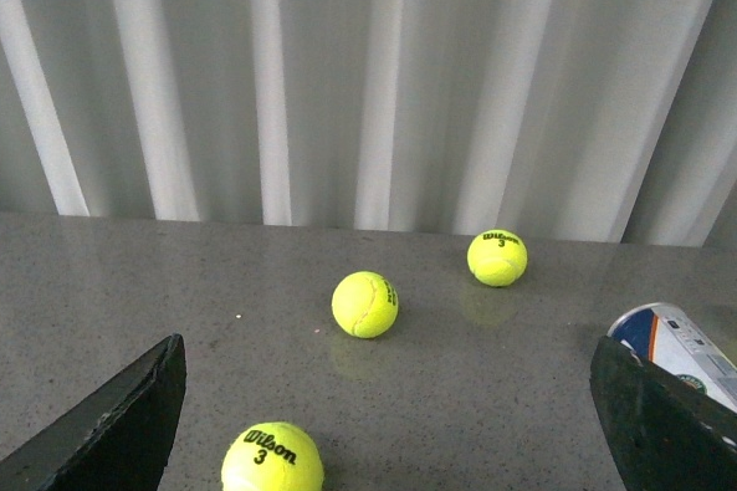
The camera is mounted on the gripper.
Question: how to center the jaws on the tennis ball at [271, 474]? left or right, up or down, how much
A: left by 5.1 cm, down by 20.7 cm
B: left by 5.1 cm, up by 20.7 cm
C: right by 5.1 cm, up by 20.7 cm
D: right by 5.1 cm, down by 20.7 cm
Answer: A: left by 5.1 cm, down by 20.7 cm

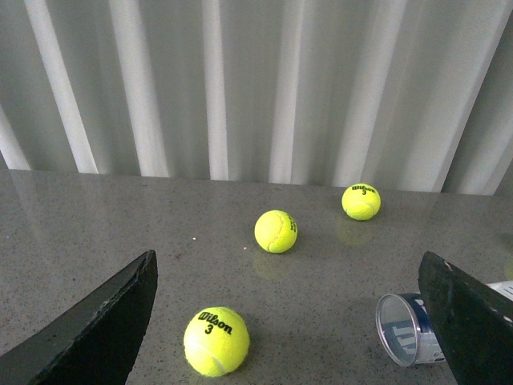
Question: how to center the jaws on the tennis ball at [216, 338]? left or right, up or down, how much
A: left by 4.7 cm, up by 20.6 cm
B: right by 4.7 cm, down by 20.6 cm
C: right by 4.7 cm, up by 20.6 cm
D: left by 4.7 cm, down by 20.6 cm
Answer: D: left by 4.7 cm, down by 20.6 cm

